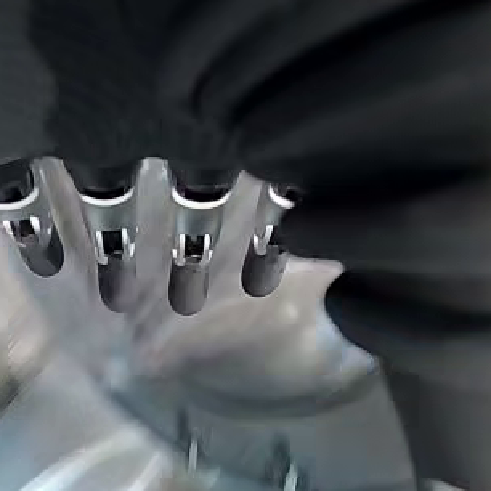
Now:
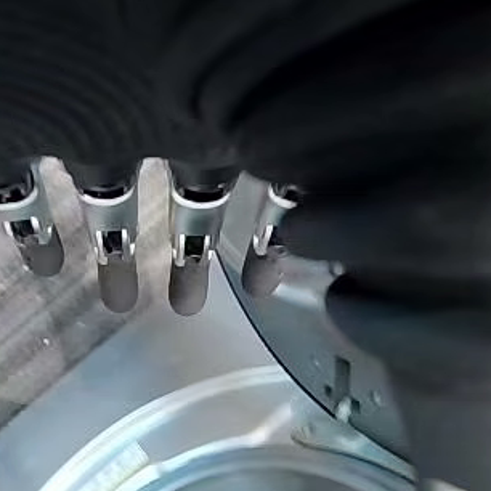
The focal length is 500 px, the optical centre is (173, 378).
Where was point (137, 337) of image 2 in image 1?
[10, 425]
